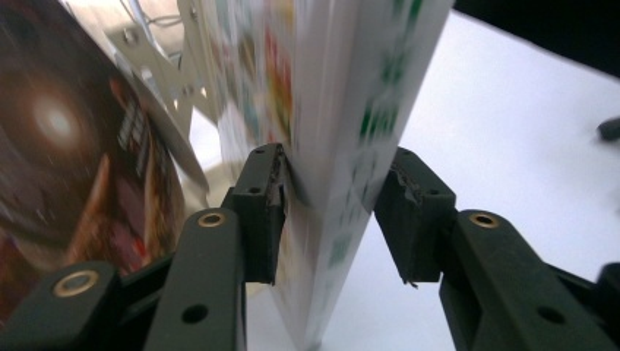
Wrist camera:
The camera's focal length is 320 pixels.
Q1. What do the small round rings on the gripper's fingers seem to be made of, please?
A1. They seem to be made of a brass-colored metal.

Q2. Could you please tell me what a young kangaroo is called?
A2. A young kangaroo is called a joey.

Q3. Judge whether the point located at (168, 81) lies more than 14 cm away from the camera. Reply YES or NO.
A3. YES

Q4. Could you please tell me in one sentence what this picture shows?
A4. A close-up view shows a dark two-fingered gripper around a white, upright item with green markings, next to a shiny brown object.

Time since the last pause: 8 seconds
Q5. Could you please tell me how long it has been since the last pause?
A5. It has been 8 seconds since the last pause.

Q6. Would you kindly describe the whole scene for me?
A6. Two dark gripper fingers reach in from the bottom of the view, on either side of an upright white item with blurry green markings and colorful printing. A glossy brown object with a bright reflection is on the left, and a pale metal-looking part with holes is behind it. The right side is mostly a plain white surface with dark areas near the edge.

